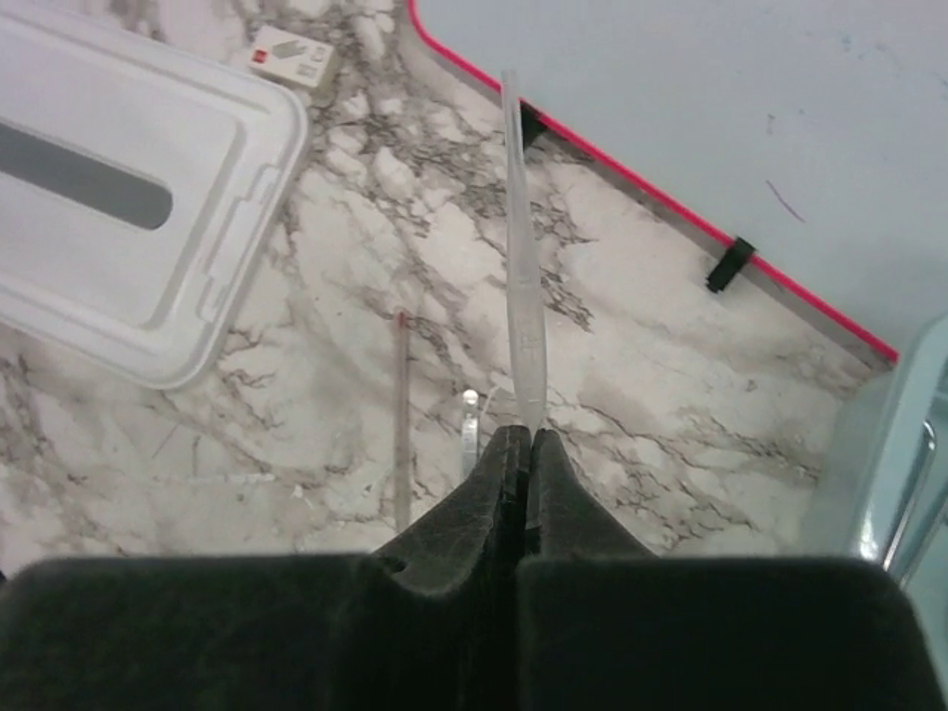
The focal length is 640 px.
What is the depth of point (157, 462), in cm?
41.5
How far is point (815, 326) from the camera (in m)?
0.388
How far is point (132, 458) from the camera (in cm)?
41.7
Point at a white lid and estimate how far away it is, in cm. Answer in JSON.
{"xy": [114, 148], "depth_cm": 42.9}
